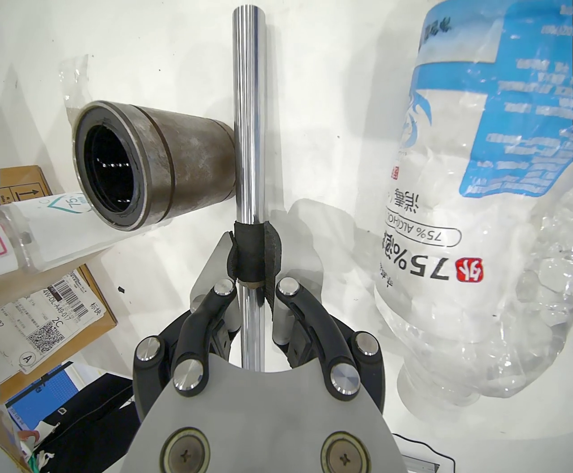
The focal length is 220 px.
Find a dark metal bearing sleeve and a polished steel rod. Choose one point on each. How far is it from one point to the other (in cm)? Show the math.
Dark metal bearing sleeve: at (146, 166), depth ≈ 8.0 cm
Polished steel rod: at (249, 28), depth ≈ 8.9 cm
Offset in the image plane ≈ 7.5 cm
Depth offset = 8.9 - 8.0 = 0.9 cm
Total distance = sqrt(offset in the image plane^2 + depth offset^2) = sqrt(7.5^2 + 0.9^2) = 7.6 cm
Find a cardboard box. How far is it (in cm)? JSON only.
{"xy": [27, 178], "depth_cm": 25.4}
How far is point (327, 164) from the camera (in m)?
0.112
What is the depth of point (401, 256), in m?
0.063
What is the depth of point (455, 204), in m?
0.050
